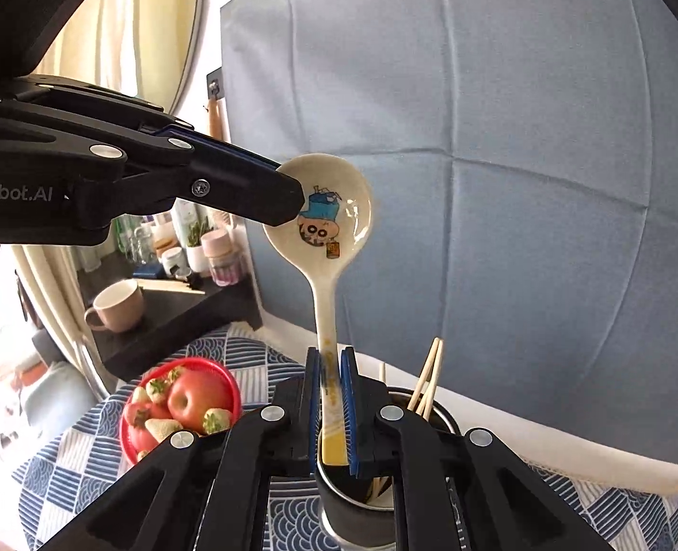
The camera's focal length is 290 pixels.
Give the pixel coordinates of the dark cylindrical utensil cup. <356, 501>
